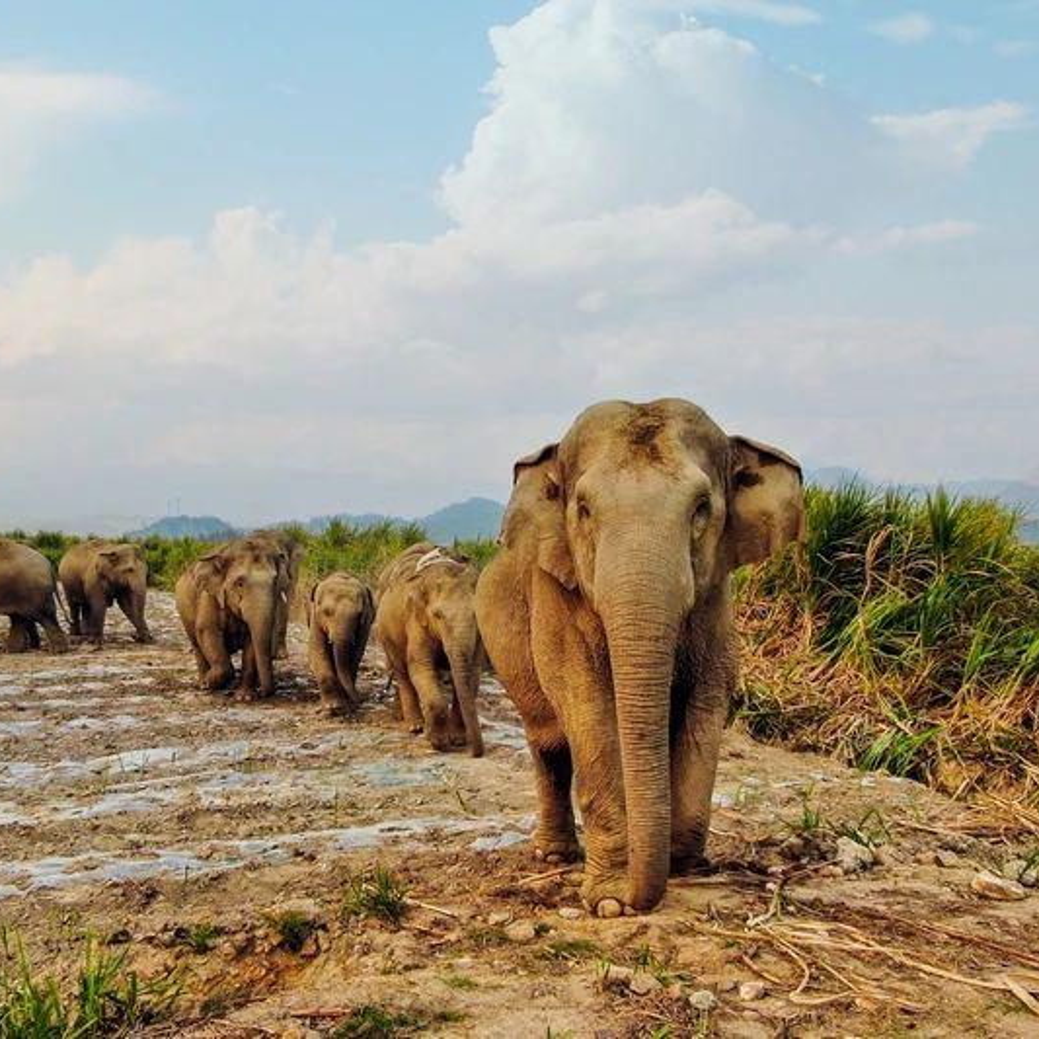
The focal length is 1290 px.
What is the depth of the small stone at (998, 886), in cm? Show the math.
Opposite edges: (971, 879), (1025, 898)
Real size ≈ 26.0 cm
Size in pixels = √((1025 − 971)² + (898 − 879)²) = 57 px
Distance from the camera = focal length × real size ÷ size in pixels = 1290 × 26.0 ÷ 57 = 588.4 cm
